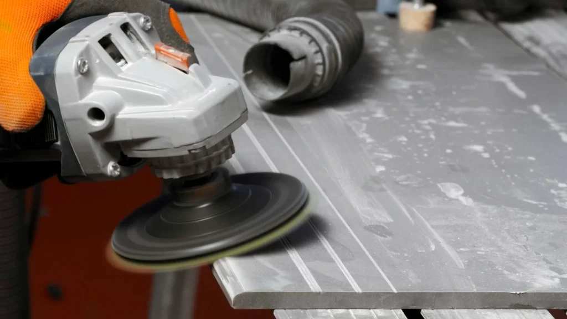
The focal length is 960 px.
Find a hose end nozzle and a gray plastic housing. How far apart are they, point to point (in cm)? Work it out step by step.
Hose end nozzle: at (292, 62), depth ≈ 71.8 cm
Gray plastic housing: at (137, 99), depth ≈ 52.7 cm
Gap across the image ≈ 9.6 cm
Depth gap = 71.8 − 52.7 = 19.1 cm
Distance = √(gap across the image² + depth gap²) = √(9.6² + 19.1²) = 21.4 cm
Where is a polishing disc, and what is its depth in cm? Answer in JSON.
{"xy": [209, 221], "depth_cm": 57.1}
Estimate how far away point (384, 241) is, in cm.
58.6
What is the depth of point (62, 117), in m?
0.53
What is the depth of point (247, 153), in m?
0.67
